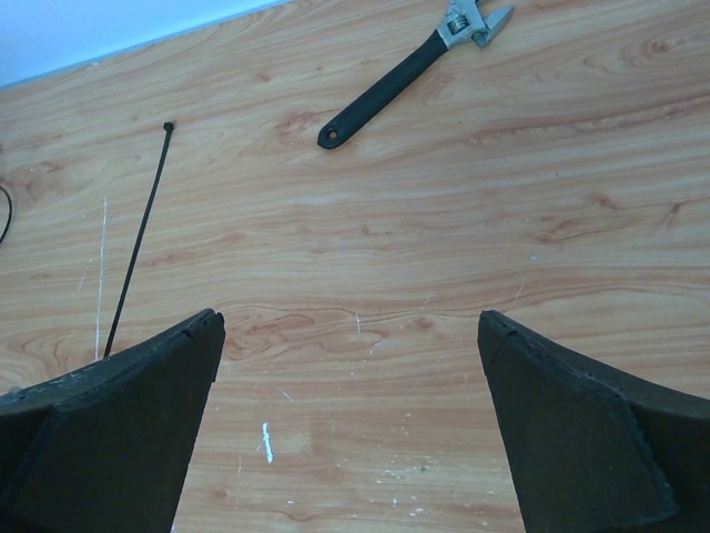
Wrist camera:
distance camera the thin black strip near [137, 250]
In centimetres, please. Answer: 39.0
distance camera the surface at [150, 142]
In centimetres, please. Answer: 42.9
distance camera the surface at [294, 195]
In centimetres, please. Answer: 35.5
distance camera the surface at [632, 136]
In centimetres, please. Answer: 28.6
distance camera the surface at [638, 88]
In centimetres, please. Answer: 29.5
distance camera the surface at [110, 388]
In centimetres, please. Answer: 8.3
